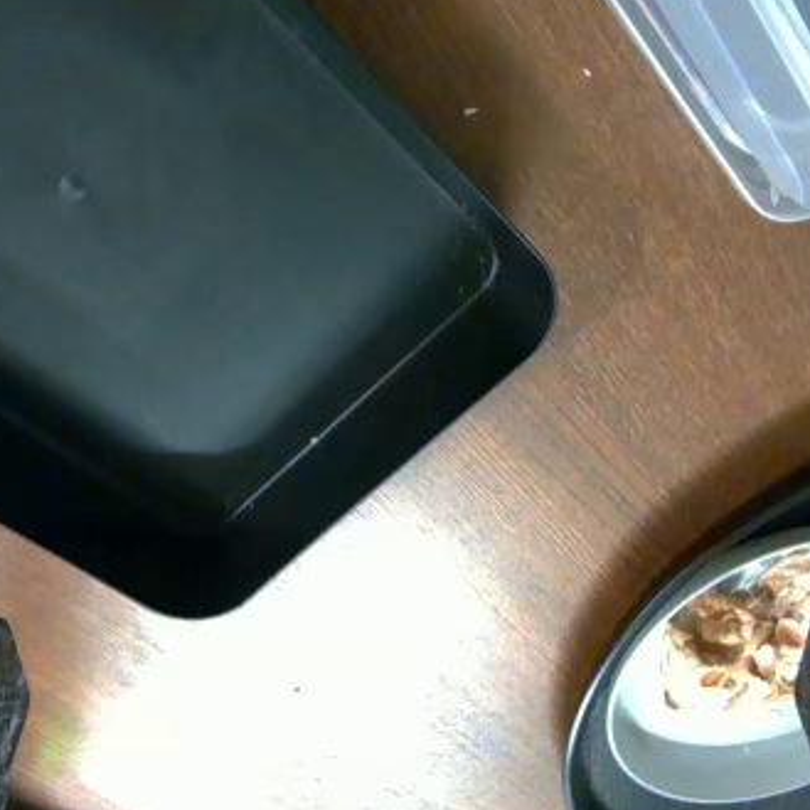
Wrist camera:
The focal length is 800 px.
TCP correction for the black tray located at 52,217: 121 mm left, 4 mm up
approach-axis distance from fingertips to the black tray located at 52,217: 188 mm
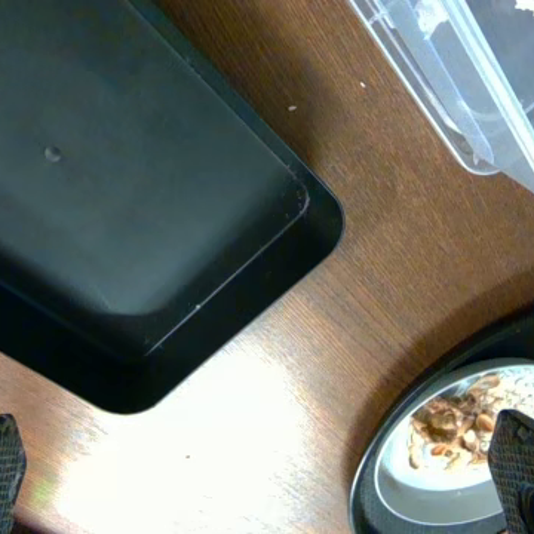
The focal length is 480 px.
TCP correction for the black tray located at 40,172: 121 mm left, 4 mm up
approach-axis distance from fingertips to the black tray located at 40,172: 188 mm
